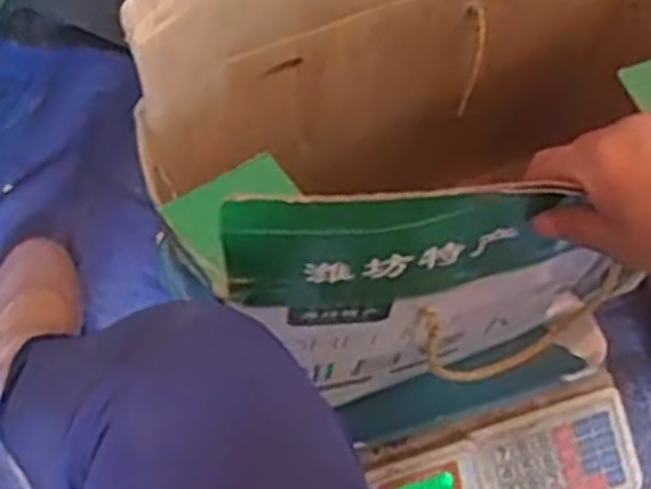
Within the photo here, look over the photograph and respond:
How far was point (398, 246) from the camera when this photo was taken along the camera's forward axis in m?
0.45

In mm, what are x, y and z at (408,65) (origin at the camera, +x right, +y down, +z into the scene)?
(58, -127, 637)

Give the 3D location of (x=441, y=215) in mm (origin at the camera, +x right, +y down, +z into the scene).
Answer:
(53, -15, 429)

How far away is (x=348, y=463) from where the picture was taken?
0.40m

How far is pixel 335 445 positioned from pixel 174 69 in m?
0.23

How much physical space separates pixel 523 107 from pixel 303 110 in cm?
17.7

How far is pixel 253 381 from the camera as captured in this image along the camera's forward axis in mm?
388

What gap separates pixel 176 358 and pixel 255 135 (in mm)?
291

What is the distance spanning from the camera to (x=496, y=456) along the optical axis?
2.471 ft

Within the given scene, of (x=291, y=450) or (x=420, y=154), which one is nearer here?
(x=291, y=450)

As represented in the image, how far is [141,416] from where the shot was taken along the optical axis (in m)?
0.37

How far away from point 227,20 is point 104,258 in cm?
41.0

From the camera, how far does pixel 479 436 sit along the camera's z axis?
2.444 ft

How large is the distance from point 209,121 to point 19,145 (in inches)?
15.86

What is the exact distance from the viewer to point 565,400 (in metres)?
0.76

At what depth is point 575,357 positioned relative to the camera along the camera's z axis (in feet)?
2.45

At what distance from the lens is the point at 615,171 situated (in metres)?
0.41

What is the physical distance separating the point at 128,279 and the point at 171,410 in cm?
50.6

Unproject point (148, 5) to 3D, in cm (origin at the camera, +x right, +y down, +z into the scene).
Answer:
(-9.3, -12.5, 46.1)
